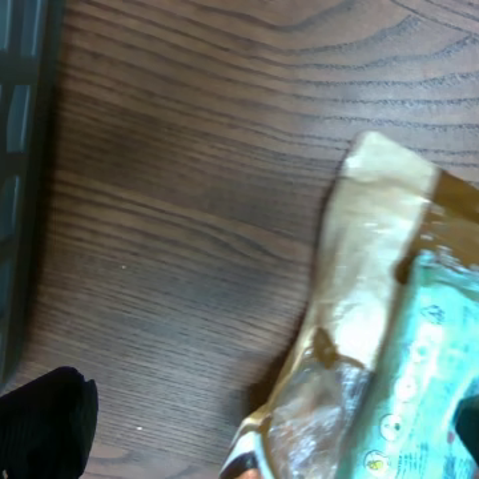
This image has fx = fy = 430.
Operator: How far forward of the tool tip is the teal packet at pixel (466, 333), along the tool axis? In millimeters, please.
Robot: 92
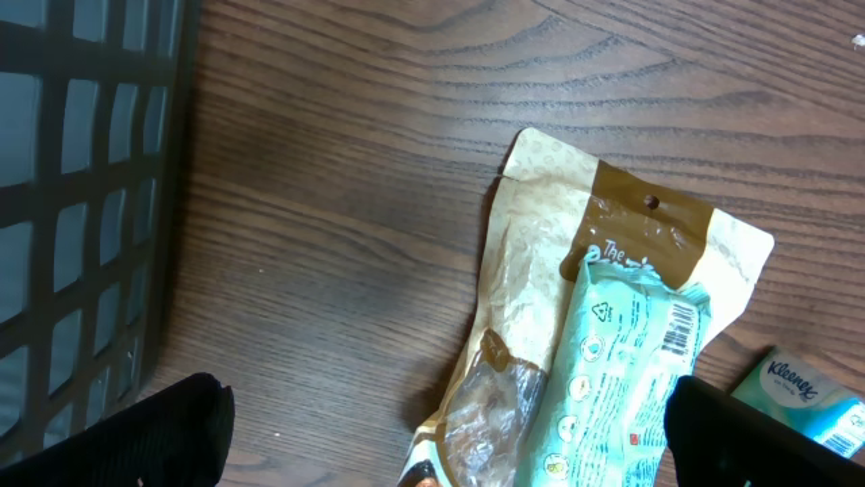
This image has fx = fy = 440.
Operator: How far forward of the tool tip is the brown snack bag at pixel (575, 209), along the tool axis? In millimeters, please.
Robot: 130
